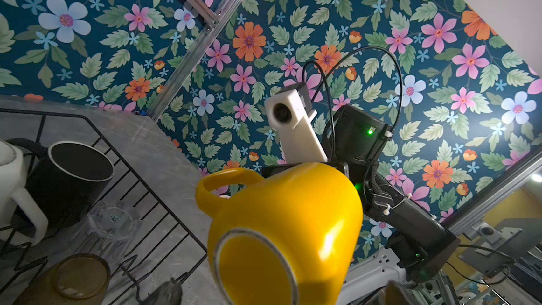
When a scanner sweeps this picture from top to bottom, does it reach the yellow mug at pixel (280, 244) earlier than the black mug at pixel (71, 180)? Answer in JSON. Answer: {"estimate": "no"}
If you covered the half of the photo that doesn't show the black mug at pixel (71, 180), which half would stay visible, right or left? Answer in JSON. Answer: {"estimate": "left"}
To nest the black mug at pixel (71, 180) onto the yellow mug at pixel (280, 244), which horizontal direction must the black mug at pixel (71, 180) move as the camera sees it: left or right? Answer in JSON. Answer: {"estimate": "right"}
If objects were handed over in order from the top of the image to the bottom, which of the black mug at pixel (71, 180) or the yellow mug at pixel (280, 244) would be handed over last? Answer in JSON. Answer: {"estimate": "the yellow mug"}
If the yellow mug at pixel (280, 244) were picked up and set down right beside the black mug at pixel (71, 180), would it have moved mostly toward the camera or away from the camera? Answer in JSON. Answer: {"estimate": "away from the camera"}
